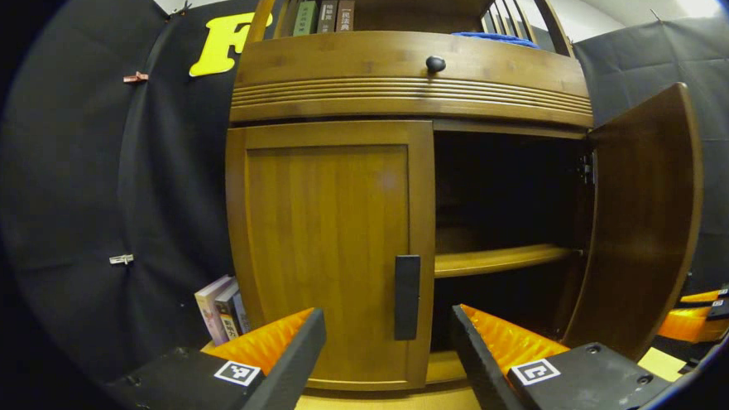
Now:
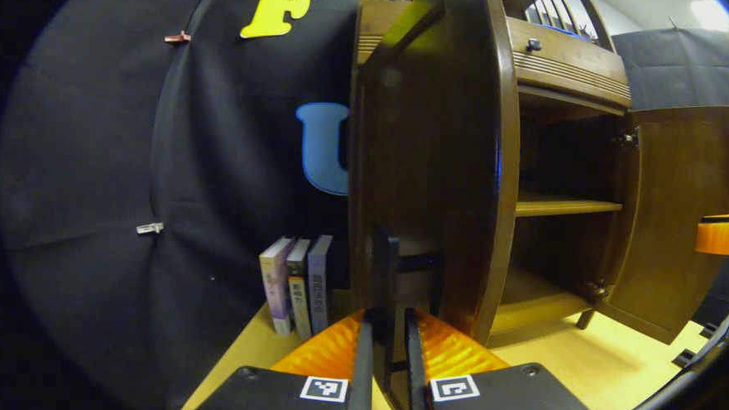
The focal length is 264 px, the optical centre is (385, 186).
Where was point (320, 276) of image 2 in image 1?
[244, 315]
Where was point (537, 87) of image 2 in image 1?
[450, 119]
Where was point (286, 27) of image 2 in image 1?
[230, 63]
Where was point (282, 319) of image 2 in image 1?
hidden
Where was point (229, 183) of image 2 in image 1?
[185, 220]
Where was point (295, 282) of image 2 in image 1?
[226, 318]
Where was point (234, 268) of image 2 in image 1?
hidden
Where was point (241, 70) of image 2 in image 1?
[191, 110]
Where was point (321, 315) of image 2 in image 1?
hidden
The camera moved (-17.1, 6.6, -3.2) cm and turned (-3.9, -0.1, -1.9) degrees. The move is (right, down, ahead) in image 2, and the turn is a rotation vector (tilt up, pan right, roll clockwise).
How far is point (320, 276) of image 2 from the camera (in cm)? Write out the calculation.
Match in image 1: (244, 315)
Lens distortion: too large to triangulate
Depth by eye ≈ 50.5 cm
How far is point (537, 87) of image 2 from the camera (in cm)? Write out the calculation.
Match in image 1: (450, 119)
Lens distortion: too large to triangulate
Depth by eye ≈ 36.5 cm
